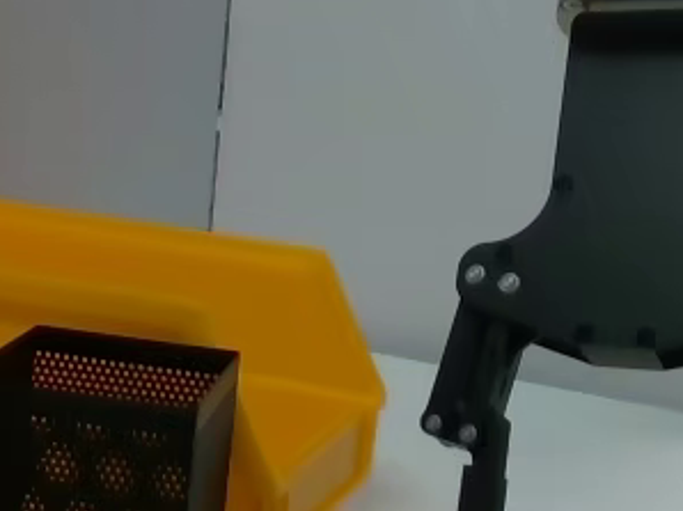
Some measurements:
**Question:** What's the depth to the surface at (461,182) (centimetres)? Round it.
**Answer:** 94

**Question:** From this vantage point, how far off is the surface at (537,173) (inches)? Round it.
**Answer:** 36

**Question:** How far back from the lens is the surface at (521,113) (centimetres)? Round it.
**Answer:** 92

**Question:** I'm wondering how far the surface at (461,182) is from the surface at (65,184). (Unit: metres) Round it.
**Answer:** 0.27

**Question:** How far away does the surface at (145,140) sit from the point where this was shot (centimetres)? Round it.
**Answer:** 90

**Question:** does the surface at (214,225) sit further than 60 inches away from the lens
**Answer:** no

